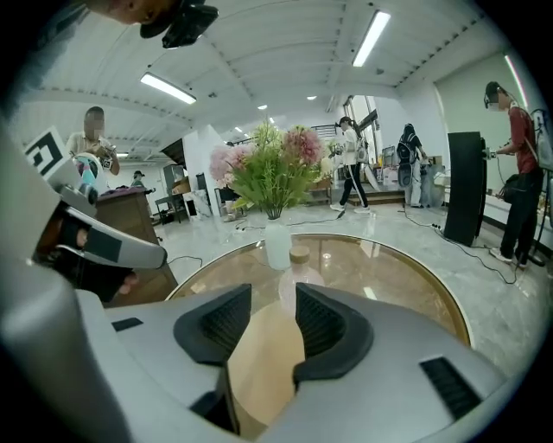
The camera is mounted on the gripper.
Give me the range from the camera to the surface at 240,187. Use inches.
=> 9.6in
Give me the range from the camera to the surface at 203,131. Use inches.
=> 115.5in
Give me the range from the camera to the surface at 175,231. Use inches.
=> 101.5in
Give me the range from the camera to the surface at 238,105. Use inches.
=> 103.2in
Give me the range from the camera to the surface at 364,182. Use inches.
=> 152.1in
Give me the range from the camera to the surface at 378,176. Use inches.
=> 130.0in
